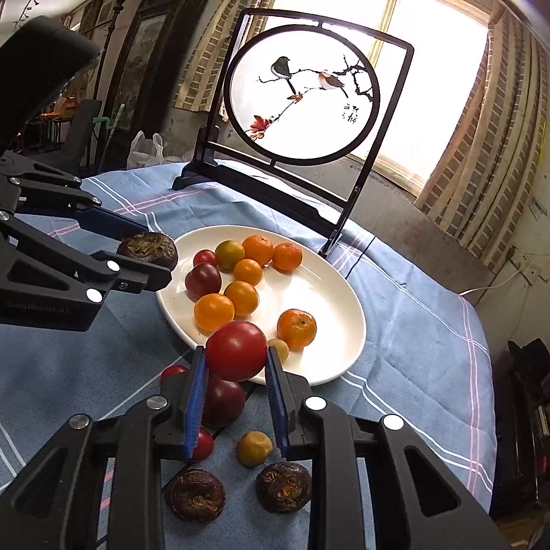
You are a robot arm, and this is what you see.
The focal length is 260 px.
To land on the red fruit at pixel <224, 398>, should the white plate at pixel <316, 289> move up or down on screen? down
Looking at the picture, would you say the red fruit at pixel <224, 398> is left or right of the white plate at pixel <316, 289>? left
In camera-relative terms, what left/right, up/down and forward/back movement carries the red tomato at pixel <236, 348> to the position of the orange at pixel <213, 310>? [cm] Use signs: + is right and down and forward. [-2.2, -0.6, 12.9]
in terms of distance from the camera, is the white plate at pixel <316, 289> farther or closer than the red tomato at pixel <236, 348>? farther
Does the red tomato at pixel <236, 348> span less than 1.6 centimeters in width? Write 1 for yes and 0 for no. 0
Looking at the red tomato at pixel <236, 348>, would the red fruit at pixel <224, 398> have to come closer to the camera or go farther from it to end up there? closer
